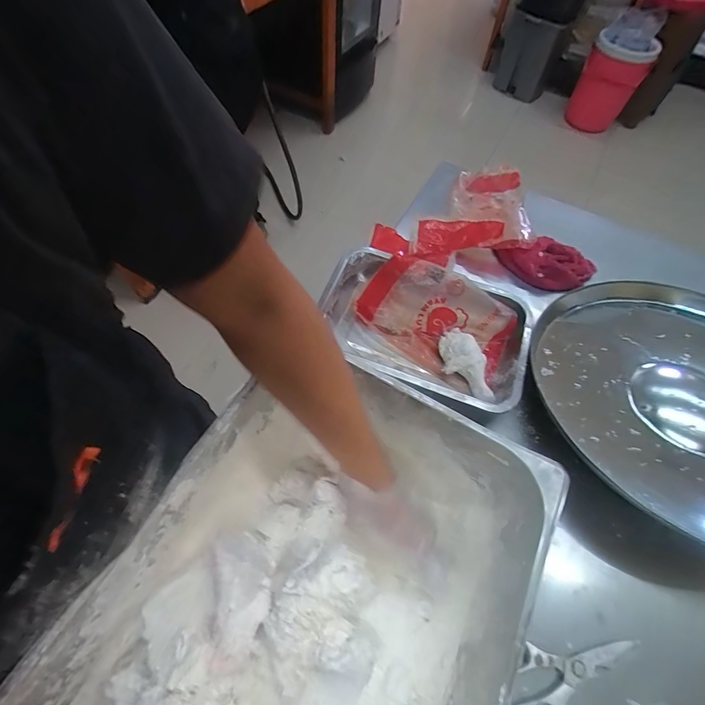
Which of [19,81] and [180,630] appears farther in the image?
[180,630]

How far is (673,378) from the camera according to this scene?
1.918 feet

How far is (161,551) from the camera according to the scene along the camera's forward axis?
374 millimetres

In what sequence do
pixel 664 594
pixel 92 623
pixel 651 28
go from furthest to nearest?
1. pixel 651 28
2. pixel 664 594
3. pixel 92 623

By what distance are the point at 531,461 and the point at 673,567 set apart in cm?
28.9

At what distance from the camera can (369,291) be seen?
0.610 m

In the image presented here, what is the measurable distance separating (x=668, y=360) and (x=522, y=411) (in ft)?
0.840

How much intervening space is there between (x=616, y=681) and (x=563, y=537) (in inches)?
5.43

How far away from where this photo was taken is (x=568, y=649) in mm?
419

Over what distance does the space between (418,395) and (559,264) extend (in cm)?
43.1

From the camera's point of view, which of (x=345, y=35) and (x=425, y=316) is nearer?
(x=425, y=316)

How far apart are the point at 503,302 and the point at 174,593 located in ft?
1.829

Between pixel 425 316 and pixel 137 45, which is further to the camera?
pixel 425 316

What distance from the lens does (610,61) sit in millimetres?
2058

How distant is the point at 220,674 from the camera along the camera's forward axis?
32.2 centimetres

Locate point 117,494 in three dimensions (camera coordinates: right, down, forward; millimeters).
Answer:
(-164, 99, 273)

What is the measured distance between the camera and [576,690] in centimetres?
40.2

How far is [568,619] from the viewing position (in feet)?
1.424

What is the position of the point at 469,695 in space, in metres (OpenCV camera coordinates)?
(0.095, 0.279, 0.318)

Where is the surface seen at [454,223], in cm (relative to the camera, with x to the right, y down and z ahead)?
(18.5, -23.2, 70.7)

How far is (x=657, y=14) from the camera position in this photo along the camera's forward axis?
1914mm

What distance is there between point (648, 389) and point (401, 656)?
50.6 cm

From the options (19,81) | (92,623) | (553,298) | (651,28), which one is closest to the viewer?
(19,81)
